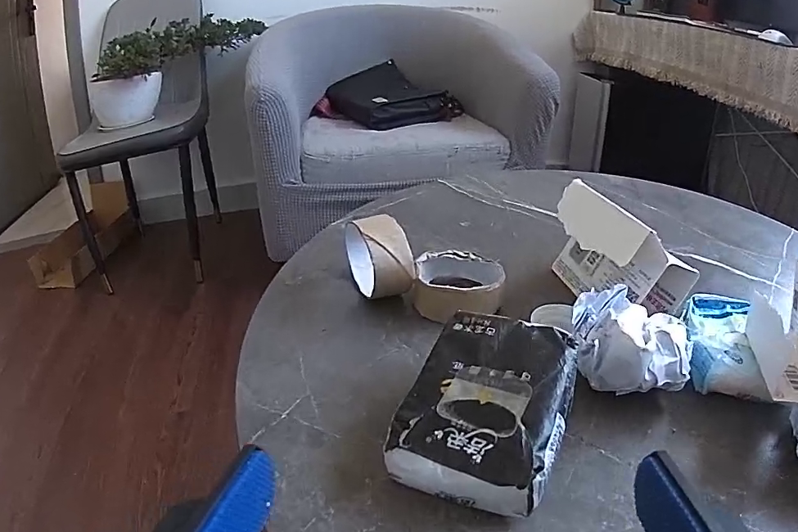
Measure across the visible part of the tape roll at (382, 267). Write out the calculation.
True span: about 4.3 cm
Edge pixels: (371, 216), (389, 296)
Apparent span = sqrt((389 - 371)^2 + (296 - 216)^2) = 82 px
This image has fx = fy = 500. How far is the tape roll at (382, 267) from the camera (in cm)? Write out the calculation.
Distance = focal length * true span / apparent span = 500 * 4.3 / 82 = 26.2 cm
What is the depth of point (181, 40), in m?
1.06
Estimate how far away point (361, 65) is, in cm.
135.4
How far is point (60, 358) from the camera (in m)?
0.96
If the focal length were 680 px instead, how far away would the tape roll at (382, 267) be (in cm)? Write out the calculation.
Distance = focal length * true span / apparent span = 680 * 4.3 / 82 = 35.7 cm
